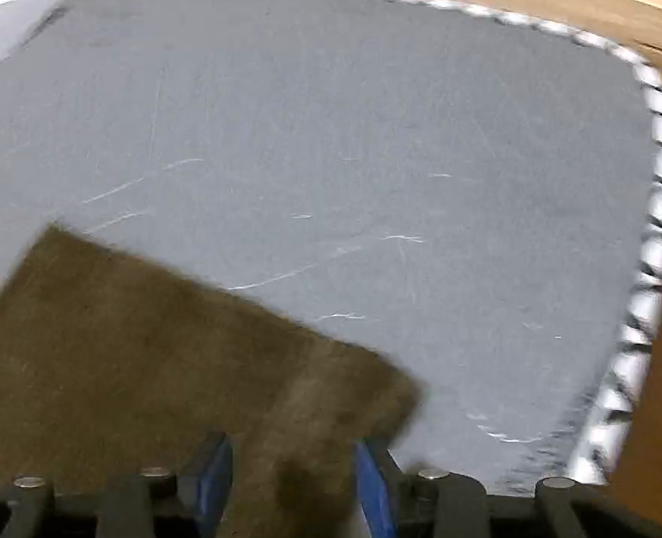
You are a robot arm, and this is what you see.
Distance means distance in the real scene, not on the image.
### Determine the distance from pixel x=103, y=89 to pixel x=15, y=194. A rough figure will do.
~12 centimetres

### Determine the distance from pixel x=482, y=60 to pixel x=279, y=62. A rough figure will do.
~14 centimetres

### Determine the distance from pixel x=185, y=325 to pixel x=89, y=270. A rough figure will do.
~7 centimetres

